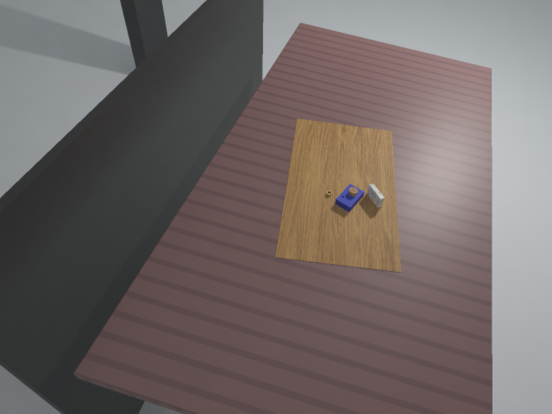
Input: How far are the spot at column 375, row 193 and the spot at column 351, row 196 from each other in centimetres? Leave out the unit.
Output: 6
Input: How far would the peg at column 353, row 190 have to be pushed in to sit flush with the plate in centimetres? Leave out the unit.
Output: 1
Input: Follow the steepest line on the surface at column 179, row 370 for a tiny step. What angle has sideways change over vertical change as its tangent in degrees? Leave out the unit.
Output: 90
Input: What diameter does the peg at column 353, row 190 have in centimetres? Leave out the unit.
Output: 2
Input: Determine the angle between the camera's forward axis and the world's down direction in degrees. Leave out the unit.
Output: 40
